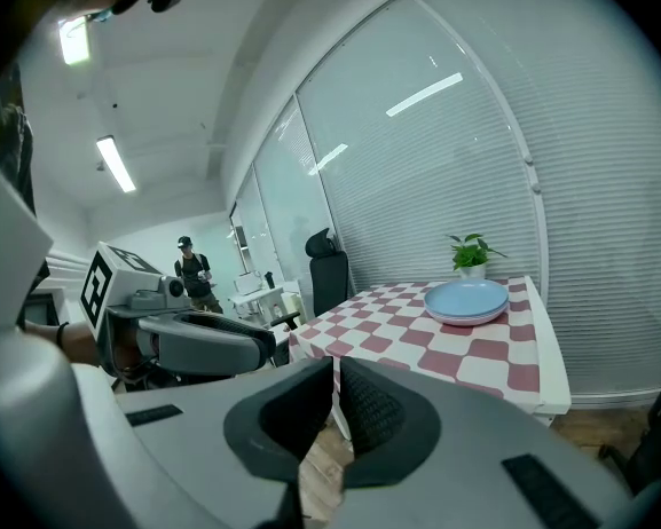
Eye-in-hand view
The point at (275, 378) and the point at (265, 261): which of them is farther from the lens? The point at (265, 261) is the more distant one.
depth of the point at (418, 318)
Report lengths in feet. Estimated at 1.6 ft.
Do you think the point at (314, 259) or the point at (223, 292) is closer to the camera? The point at (314, 259) is closer to the camera.
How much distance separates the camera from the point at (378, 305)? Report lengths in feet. Estimated at 2.3 ft.
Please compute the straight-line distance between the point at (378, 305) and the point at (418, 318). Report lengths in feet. About 0.7 ft, straight-line.
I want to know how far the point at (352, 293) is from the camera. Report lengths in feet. It's roughly 4.2 ft from the lens.
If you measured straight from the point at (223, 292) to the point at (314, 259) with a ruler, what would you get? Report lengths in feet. 9.7 ft
